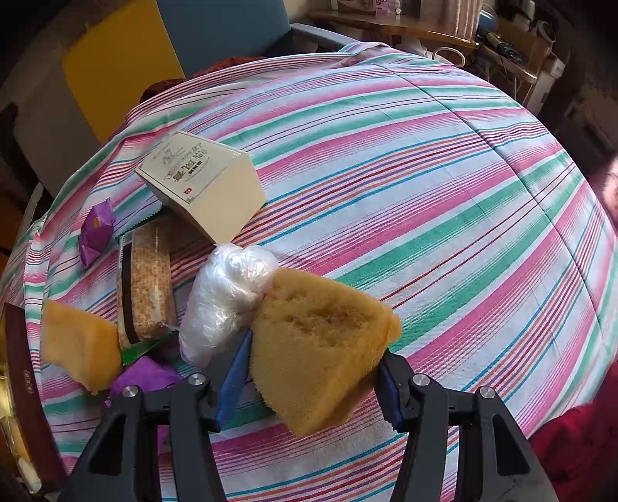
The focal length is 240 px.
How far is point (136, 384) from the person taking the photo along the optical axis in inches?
3.84

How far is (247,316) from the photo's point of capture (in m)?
0.12

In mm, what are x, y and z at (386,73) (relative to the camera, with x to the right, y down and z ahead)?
(115, -289, 245)

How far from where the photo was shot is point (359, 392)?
0.09 meters

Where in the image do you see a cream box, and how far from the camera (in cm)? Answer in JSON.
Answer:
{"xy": [204, 182], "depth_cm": 12.2}

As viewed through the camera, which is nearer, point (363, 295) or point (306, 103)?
point (363, 295)

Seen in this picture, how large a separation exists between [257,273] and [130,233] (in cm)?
12.5

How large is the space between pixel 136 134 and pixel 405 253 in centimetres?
34.0

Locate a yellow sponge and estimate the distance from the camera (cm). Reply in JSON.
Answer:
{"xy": [320, 343], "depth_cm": 9.3}

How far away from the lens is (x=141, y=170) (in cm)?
13.9

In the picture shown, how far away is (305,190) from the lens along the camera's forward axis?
17.1 cm

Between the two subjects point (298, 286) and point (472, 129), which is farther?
point (472, 129)

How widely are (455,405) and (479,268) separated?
0.361 feet

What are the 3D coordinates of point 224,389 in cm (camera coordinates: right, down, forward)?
(-2.9, 4.1, 7.1)

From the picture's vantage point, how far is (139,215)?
0.18 meters

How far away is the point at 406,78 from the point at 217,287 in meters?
0.36

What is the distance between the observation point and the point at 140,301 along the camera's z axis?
12.8 cm

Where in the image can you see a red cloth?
(579, 443)

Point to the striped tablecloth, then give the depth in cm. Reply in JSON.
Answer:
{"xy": [424, 174], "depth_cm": 16.8}

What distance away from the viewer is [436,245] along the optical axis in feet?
0.47

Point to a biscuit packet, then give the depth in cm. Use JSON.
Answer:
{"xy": [148, 278], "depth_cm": 13.5}

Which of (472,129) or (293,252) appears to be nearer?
(293,252)
